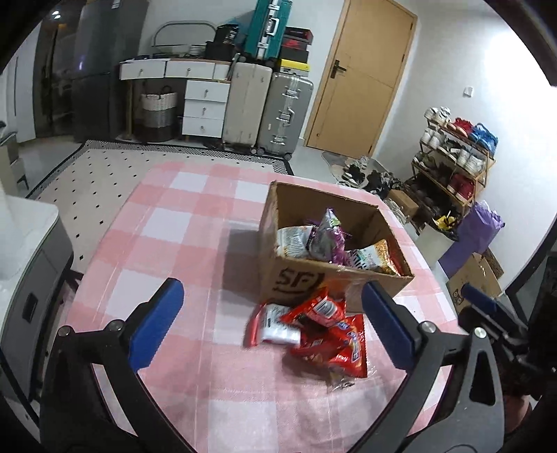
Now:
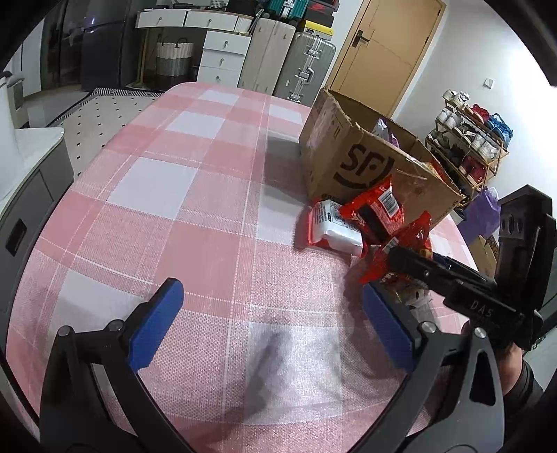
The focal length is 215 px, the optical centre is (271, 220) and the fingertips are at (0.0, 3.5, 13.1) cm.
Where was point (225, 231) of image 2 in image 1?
[190, 337]
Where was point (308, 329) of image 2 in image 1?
[250, 404]
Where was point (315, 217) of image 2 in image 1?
[260, 321]
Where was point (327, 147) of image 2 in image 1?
[267, 262]
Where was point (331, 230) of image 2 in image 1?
[270, 334]
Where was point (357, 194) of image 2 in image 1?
[298, 297]
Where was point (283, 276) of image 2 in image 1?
[233, 368]
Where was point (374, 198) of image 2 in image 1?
[310, 307]
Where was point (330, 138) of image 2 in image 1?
[268, 255]
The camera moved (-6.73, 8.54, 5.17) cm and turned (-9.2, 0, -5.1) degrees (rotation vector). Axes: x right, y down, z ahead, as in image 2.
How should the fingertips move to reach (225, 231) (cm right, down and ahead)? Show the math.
Match in image 1: (190, 337)
Lens distortion: too large to triangulate
Depth ≈ 18.5 cm
Right of the camera ≈ -4.1 cm
Down from the camera ≈ 1.0 cm
Offset = (right, down, depth) − fingertips = (-4.1, 1.0, 18.5) − (0.0, 3.5, 13.1) = (-4.1, -2.5, 5.4) cm
Between the fingers? no
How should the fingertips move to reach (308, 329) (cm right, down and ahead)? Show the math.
Match in image 1: (250, 404)
Lens distortion: too large to triangulate
Depth ≈ 14.8 cm
Right of the camera ≈ 2.9 cm
Down from the camera ≈ 8.4 cm
Offset = (right, down, depth) − fingertips = (2.9, 8.4, 14.8) − (0.0, 3.5, 13.1) = (2.9, 4.9, 1.7) cm
Between the fingers? no
